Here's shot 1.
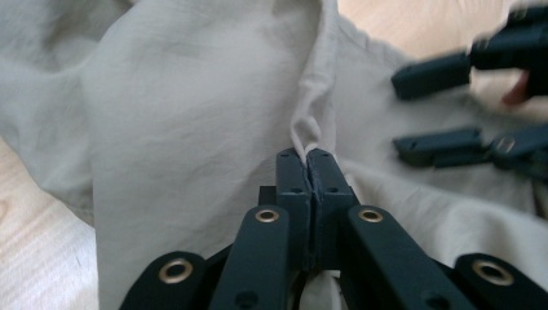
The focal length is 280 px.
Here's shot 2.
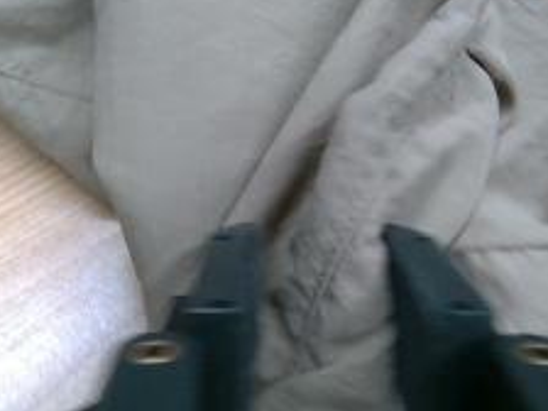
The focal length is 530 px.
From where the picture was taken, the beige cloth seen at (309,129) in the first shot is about 0.124 meters away.
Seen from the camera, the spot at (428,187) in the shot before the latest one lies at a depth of 0.148 meters.
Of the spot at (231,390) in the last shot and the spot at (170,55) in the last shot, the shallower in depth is the spot at (231,390) in the last shot.
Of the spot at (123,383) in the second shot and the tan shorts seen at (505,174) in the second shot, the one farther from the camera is the tan shorts seen at (505,174) in the second shot.
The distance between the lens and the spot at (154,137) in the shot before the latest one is 0.134 meters.
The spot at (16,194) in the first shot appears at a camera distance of 0.133 meters.
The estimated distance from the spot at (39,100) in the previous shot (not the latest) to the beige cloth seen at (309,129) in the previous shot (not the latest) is 0.130 meters.
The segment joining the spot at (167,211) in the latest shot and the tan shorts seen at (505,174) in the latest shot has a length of 0.103 meters.
